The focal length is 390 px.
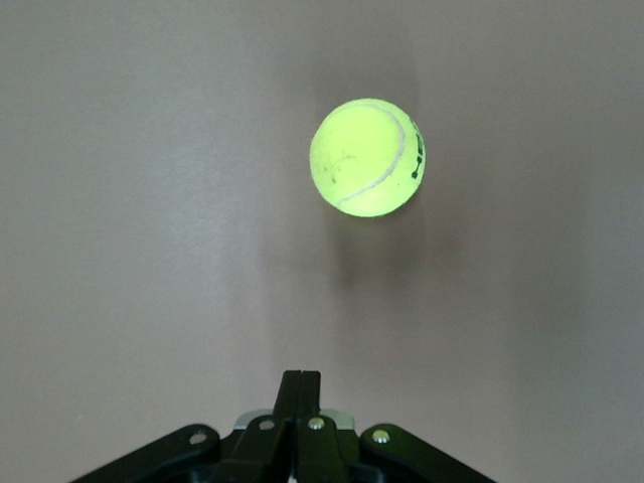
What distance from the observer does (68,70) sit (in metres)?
0.24

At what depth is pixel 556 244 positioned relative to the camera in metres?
0.27

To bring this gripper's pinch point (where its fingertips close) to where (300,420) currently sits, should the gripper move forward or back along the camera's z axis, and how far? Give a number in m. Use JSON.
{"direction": "back", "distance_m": 0.044}

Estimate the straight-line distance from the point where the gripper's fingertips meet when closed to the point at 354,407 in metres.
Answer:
0.13

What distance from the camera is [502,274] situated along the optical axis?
27.3 centimetres

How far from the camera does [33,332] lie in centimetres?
25.7

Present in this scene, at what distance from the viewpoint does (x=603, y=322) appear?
11.12 inches

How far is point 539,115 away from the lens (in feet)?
0.85

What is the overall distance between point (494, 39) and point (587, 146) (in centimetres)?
9.7

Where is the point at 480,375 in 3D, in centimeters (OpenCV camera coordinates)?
(11.3, 9.4, 28.1)

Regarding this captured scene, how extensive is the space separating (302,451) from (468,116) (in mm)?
232

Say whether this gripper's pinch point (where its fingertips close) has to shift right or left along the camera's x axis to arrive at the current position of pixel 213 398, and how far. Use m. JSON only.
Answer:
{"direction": "left", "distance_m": 0.067}

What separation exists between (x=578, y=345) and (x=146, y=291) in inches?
12.14

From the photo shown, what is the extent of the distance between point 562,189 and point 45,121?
341mm

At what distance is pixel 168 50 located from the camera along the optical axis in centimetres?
23.9

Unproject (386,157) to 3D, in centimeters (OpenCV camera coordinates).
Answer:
(3.2, -4.6, 20.1)

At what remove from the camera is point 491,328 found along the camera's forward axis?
0.912 feet

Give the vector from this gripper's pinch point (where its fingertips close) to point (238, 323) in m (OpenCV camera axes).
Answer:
(-0.048, -0.009, 0.101)

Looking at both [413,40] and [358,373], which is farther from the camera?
[358,373]

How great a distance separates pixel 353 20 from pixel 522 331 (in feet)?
0.79

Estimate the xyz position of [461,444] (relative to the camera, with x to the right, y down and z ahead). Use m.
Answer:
(0.101, 0.148, 0.288)

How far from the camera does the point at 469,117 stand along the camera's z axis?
0.26 meters

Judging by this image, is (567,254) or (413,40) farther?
(567,254)

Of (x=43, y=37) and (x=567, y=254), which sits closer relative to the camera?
(x=43, y=37)

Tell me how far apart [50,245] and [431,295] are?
0.836ft
